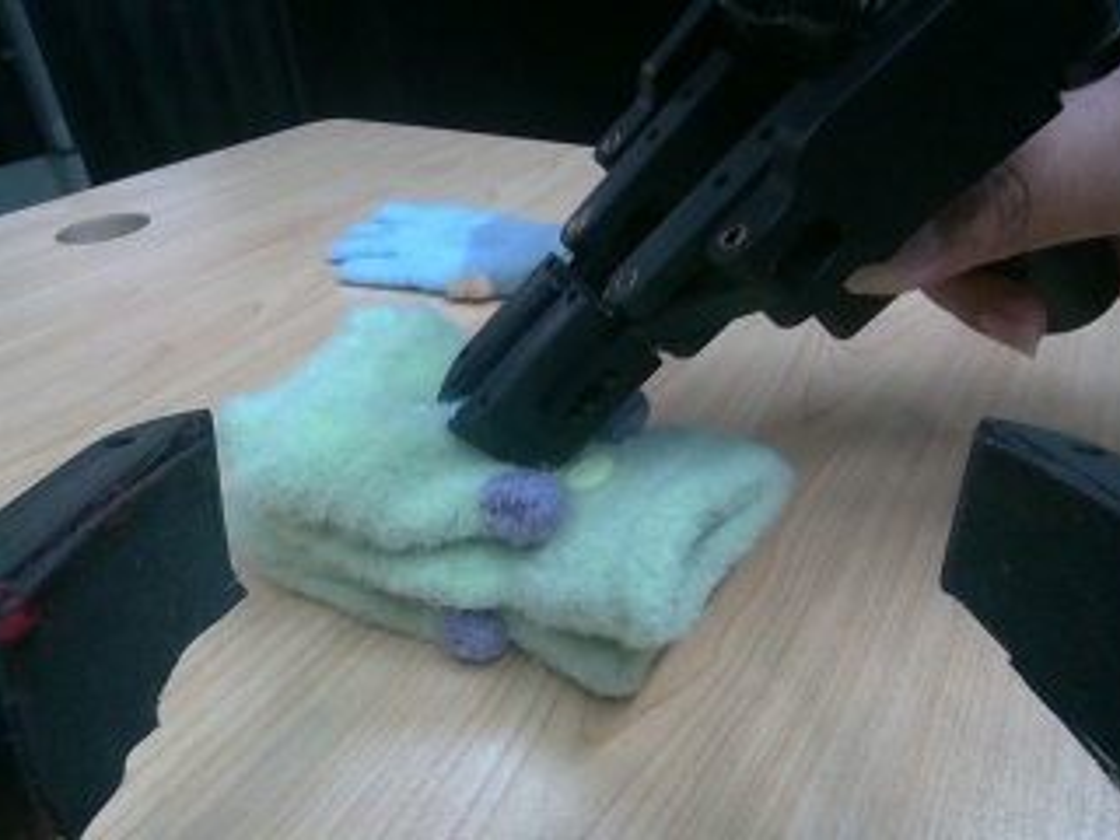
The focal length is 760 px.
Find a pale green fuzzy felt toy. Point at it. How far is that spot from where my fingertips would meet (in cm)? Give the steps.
Where the fingertips would meet: at (583, 464), depth ≈ 11.2 cm
Pale green fuzzy felt toy: at (372, 502), depth ≈ 14.5 cm
Ahead = object depth - fingertip depth = 14.5 - 11.2 = 3.3 cm
Right of the fingertips ≈ -3.7 cm
Down from the fingertips ≈ 0.9 cm
Distance = √(ahead² + right² + down²) = √(3.3² + (-3.7)² + 0.9²) = 5.0 cm
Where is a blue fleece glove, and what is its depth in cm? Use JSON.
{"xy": [449, 250], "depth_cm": 33.1}
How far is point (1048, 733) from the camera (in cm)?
13.9
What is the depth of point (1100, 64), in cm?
11.8
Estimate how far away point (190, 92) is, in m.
1.751
